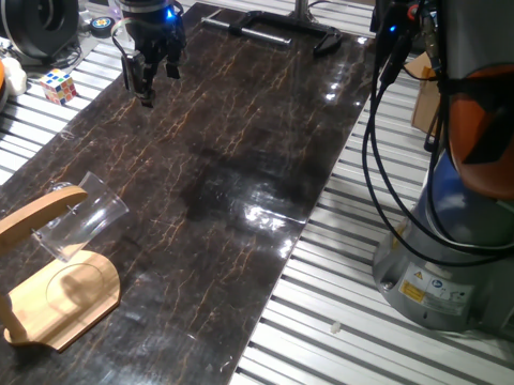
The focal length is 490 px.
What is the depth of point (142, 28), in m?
0.704
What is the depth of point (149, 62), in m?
0.754
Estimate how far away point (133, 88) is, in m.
0.750
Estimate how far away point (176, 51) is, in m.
0.800
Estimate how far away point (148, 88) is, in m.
0.767
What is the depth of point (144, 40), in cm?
71.9
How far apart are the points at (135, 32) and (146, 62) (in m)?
0.055
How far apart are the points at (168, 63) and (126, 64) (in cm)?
12.9
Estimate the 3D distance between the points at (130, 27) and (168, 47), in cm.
7.8
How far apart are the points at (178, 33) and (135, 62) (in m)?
0.127
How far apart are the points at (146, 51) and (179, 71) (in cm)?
11.6
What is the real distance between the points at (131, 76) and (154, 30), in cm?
7.6
